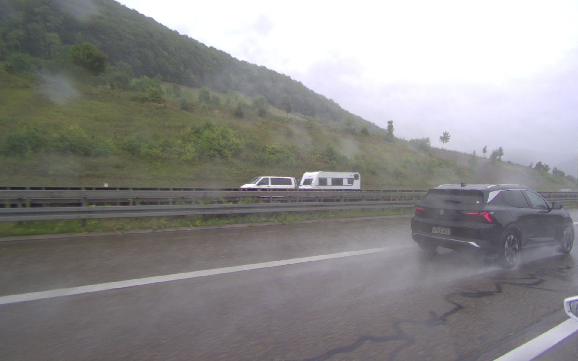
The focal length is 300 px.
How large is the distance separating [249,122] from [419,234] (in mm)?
52853

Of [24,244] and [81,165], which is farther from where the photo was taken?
[81,165]

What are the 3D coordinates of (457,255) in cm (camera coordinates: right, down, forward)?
(250, 106, 446)

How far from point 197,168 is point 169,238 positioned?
24523 millimetres

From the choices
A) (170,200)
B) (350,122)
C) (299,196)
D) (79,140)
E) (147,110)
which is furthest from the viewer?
(350,122)

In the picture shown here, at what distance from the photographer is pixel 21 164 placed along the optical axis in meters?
25.2

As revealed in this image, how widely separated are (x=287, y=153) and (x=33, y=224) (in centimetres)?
3654

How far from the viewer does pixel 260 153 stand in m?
39.7

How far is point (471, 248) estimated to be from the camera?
4.60 m

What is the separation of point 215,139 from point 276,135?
57.6 feet

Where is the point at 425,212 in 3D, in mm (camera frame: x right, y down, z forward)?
(2091, 446, 4601)

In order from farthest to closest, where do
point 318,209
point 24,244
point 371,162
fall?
point 371,162, point 318,209, point 24,244

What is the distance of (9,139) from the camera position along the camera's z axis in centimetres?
2615

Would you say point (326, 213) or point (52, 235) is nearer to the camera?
point (52, 235)

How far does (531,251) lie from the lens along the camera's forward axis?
5834 mm

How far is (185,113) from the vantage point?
49.0m

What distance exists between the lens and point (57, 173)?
84.8 feet

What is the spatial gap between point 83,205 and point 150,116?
132 feet

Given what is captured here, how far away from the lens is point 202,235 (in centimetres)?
963

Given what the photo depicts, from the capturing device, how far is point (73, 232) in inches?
306

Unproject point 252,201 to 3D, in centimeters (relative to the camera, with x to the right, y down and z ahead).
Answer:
(-145, 65, 1097)

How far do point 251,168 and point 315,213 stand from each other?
2542 cm

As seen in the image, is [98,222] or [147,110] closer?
[98,222]
